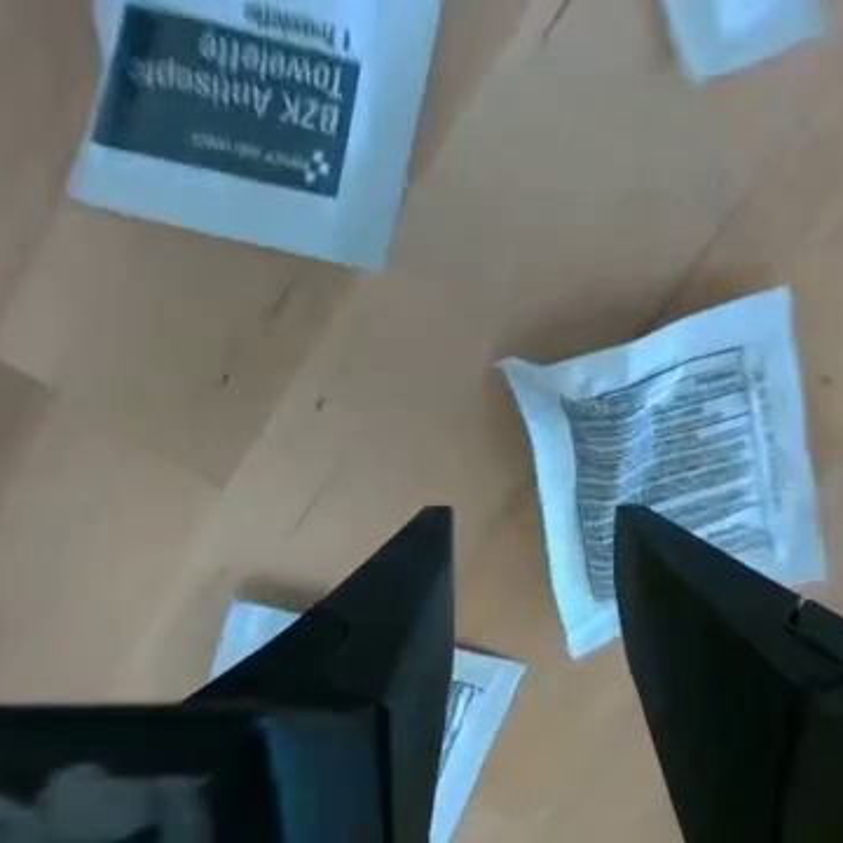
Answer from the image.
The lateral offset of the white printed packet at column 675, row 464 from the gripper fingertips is 2.4 cm to the right.
